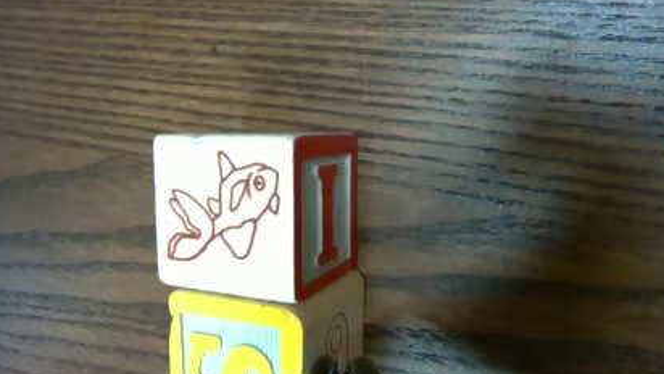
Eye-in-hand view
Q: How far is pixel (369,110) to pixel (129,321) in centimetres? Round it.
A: 9 cm.
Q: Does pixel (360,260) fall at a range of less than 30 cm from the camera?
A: Yes.
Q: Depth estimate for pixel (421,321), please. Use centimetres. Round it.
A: 11 cm.
